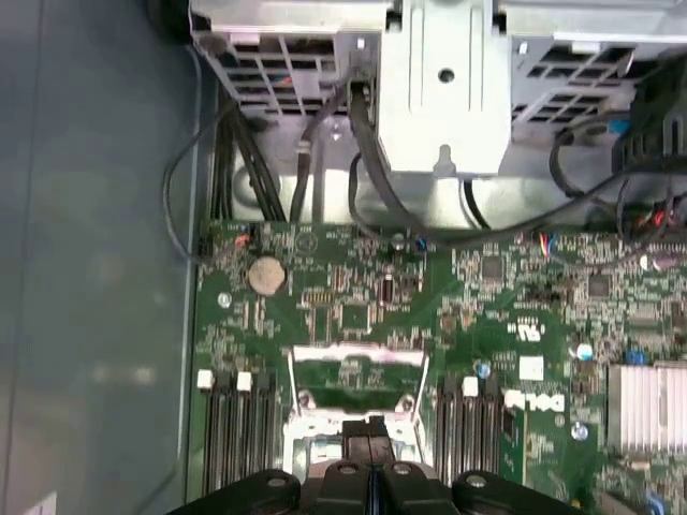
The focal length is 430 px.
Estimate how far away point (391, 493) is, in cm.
9.4
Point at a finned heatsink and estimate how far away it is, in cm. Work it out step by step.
Location: (644, 403)
Edge pixels: (647, 366), (647, 451)
Apparent size = 451 - 366 = 85 px
Real size ≈ 4.4 cm
Distance = focal length × real size / apparent size = 430 × 4.4 / 85 = 22.3 cm
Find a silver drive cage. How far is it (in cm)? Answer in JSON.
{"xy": [444, 85], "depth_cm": 15.5}
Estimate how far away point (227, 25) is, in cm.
16.1
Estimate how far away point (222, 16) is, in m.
0.161
